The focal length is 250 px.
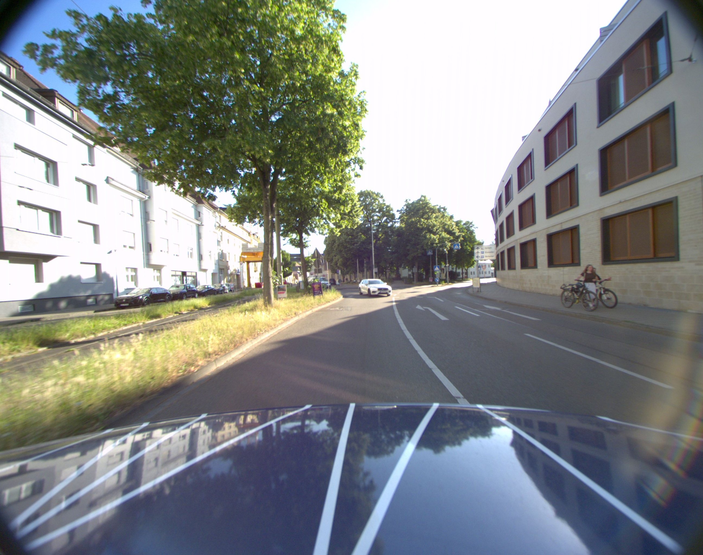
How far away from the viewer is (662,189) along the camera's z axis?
325 inches

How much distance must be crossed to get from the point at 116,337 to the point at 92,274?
16.6 meters

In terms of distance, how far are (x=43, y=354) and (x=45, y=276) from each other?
48.9ft

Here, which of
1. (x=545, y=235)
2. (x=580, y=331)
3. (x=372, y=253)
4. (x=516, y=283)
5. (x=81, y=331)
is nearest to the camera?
(x=580, y=331)

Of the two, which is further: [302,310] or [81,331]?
[302,310]

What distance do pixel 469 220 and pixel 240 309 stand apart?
69015mm

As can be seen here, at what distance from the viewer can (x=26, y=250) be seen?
13948mm

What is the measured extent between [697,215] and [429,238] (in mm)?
33964

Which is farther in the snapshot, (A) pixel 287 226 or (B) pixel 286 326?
(A) pixel 287 226

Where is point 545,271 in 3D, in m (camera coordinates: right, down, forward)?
(12.18, -0.56, 15.59)

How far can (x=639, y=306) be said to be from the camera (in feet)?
30.3

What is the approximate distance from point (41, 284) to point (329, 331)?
20.5 meters

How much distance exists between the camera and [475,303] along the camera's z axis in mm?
15011

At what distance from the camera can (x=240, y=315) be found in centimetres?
1009

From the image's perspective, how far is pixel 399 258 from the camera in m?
48.4

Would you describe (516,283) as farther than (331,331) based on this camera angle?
Yes

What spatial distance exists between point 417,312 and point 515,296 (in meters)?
9.62

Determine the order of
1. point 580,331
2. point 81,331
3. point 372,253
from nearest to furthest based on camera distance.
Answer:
point 580,331
point 81,331
point 372,253

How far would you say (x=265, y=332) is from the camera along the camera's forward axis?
275 inches

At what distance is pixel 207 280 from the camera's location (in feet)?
129

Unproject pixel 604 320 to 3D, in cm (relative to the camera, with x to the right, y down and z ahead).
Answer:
(800, 130, 784)

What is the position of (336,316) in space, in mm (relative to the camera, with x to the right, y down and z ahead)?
(-702, 1569, 10715)

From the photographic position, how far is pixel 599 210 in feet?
35.8
